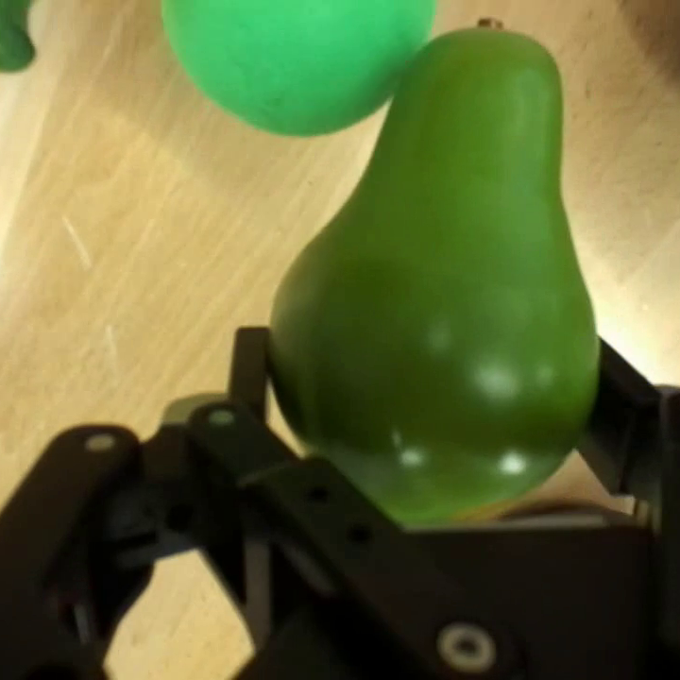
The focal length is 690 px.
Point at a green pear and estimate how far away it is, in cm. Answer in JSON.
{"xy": [461, 275], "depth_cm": 12.4}
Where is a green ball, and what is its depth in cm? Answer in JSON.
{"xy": [297, 60], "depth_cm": 13.6}
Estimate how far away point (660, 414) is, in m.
0.123
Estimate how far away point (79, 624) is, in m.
0.078
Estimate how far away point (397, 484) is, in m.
0.129
